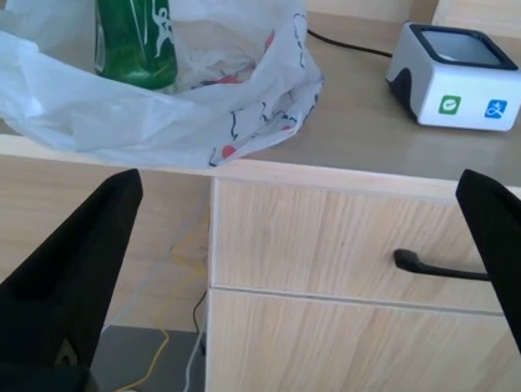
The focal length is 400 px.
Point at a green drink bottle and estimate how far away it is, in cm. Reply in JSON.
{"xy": [136, 54], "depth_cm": 32.8}
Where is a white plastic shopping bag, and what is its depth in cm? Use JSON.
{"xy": [238, 36], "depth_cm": 44.1}
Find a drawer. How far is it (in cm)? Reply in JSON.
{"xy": [307, 241], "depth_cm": 36.6}
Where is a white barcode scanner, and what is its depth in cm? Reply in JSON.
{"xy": [456, 80], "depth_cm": 35.2}
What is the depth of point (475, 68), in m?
0.352
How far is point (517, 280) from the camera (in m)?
0.097
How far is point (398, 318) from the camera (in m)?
0.430
